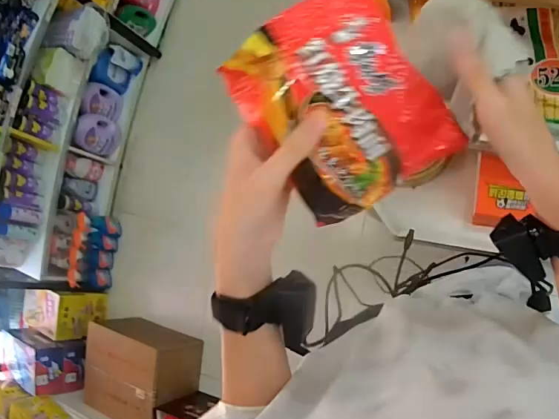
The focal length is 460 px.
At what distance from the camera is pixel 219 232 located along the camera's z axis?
39.7 centimetres

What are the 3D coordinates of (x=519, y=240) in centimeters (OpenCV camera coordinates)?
(20.5, 2.8, 35.3)

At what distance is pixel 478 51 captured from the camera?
1.003ft

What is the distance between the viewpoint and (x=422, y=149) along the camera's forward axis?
36.6cm

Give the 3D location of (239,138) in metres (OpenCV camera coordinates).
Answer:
(-0.034, -0.058, 0.377)

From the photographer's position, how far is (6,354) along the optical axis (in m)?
1.660

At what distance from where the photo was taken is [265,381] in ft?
1.361

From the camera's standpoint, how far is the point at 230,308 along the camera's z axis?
39.5 centimetres

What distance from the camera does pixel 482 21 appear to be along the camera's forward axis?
1.018 feet

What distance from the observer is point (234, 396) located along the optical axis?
16.73 inches

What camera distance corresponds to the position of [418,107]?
351 millimetres

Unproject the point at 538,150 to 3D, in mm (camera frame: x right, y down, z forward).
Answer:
(195, -45, 304)
